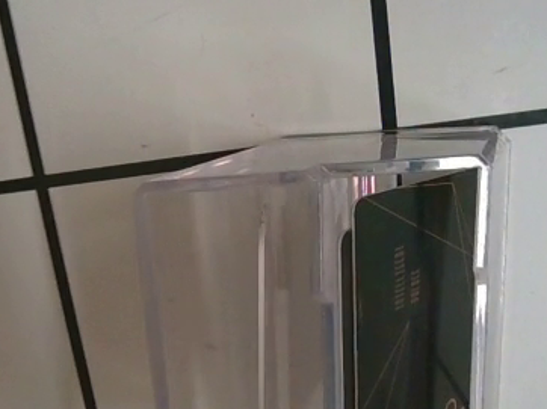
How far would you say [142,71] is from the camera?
163 mm

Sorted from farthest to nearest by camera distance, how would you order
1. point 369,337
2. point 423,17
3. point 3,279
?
point 3,279, point 423,17, point 369,337

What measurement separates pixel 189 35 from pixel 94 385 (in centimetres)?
11.0

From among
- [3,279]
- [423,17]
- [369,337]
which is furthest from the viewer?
[3,279]

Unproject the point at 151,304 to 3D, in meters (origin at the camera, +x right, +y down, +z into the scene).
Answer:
(-0.036, 0.030, 0.176)

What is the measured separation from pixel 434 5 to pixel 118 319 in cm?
12.5

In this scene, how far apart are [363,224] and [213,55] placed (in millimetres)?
69

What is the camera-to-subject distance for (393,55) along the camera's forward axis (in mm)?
159

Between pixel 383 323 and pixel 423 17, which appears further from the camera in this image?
pixel 423 17

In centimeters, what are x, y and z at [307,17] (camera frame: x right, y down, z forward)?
(0.9, -4.9, 15.8)

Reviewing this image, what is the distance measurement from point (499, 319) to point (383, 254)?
0.064 meters

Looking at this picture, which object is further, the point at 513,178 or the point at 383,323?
the point at 513,178

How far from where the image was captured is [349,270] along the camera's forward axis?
120 millimetres

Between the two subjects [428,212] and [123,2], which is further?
[123,2]

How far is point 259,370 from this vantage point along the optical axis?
0.175 m

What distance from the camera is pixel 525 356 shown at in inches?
6.81

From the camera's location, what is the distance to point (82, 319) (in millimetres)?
179

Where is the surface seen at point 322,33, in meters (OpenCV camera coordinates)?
(0.013, -0.044, 0.159)

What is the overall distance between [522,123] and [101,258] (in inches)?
4.84

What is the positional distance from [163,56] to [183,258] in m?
0.057

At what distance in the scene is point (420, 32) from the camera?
0.517 feet

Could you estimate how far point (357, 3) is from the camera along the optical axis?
0.515 feet

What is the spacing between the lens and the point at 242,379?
17.7 centimetres
